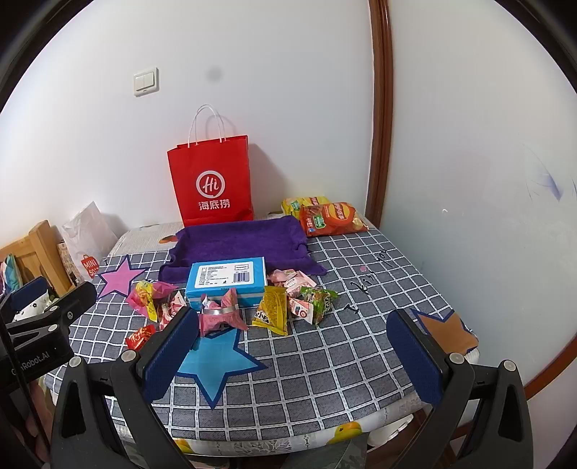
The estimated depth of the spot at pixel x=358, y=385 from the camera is 276 mm.
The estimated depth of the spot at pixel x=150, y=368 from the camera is 59 mm.
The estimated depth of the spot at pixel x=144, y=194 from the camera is 647 mm.
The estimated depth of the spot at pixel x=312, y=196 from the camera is 812 mm.
